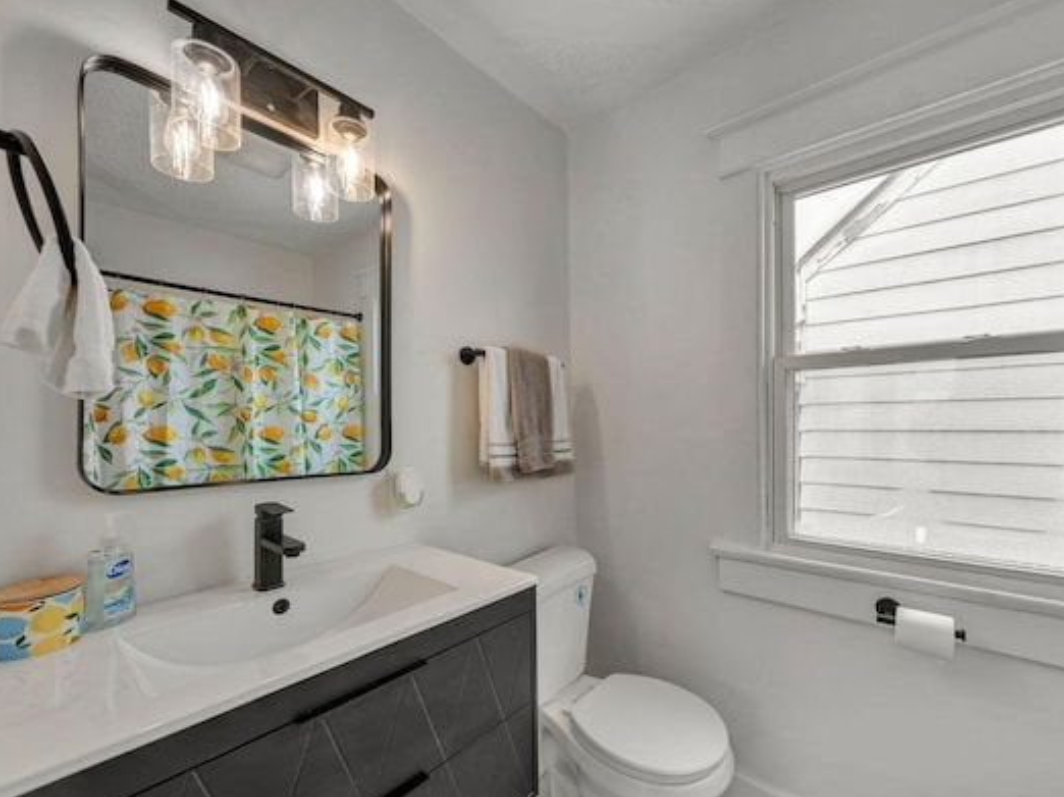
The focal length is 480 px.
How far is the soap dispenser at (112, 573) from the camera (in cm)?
79.2
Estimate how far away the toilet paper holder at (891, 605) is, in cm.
118.6
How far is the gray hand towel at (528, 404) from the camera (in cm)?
150.9
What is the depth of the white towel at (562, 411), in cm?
162.7
